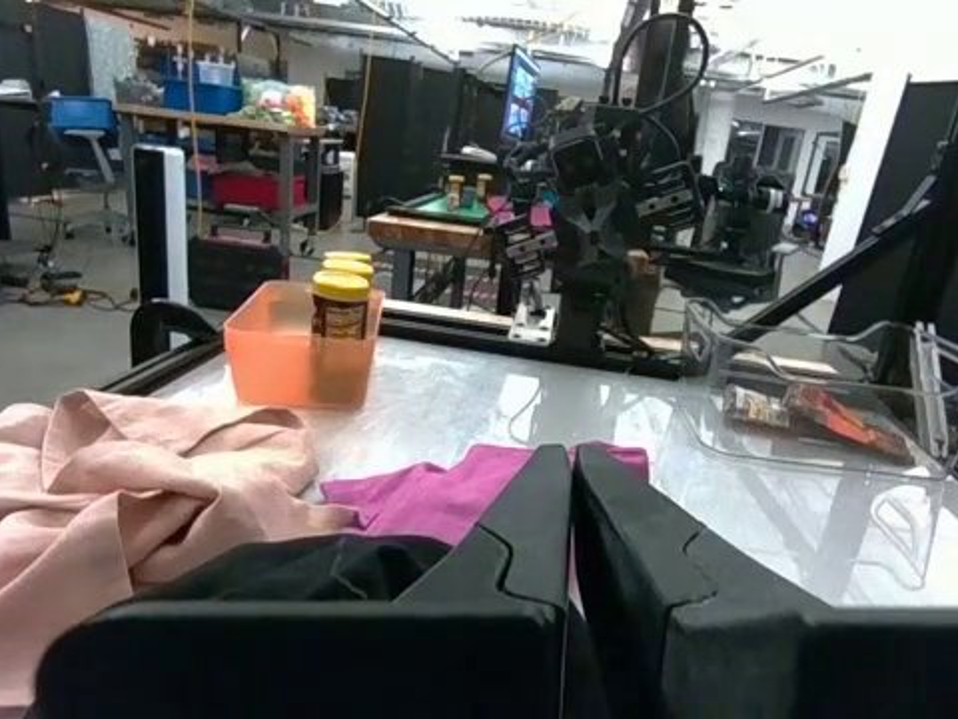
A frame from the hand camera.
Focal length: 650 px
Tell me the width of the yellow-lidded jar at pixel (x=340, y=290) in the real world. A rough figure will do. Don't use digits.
Forty-three millimetres
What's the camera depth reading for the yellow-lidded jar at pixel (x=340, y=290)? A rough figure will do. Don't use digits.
Five hundred forty-two millimetres
